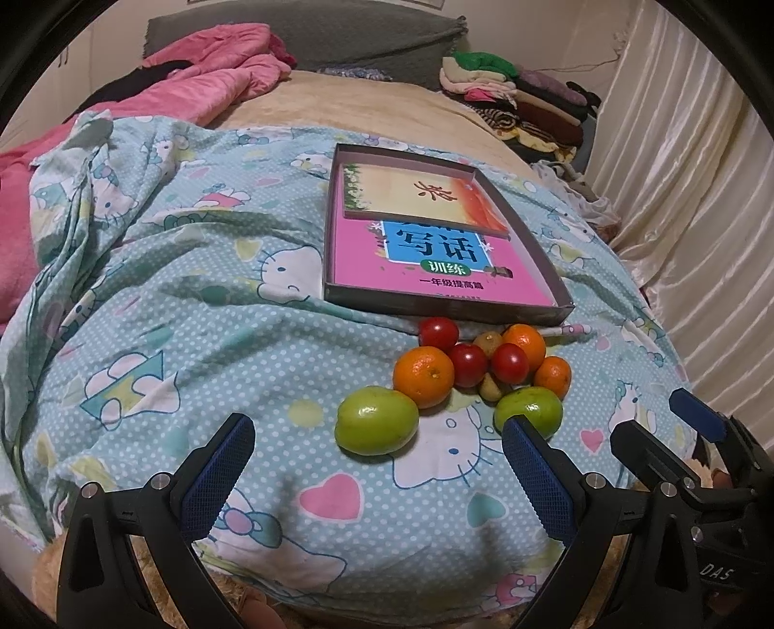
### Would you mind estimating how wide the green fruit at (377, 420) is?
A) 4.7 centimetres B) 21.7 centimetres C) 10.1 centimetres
A

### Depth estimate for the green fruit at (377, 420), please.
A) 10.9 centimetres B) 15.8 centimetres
B

